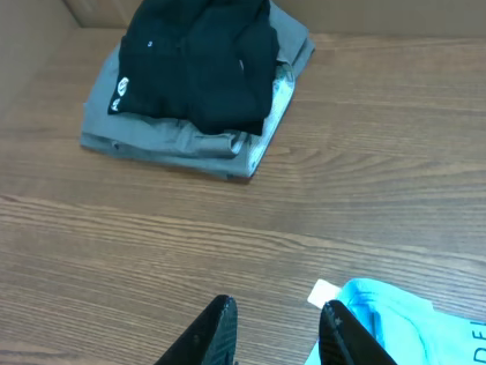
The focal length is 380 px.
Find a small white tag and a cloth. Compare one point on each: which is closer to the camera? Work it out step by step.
Small white tag: at (327, 291), depth ~ 37.6 cm
Cloth: at (199, 44), depth ~ 45.5 cm
Depths: 37.6 < 45.5
Closer: small white tag
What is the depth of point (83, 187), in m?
0.487
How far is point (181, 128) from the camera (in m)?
0.460
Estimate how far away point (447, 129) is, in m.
0.481
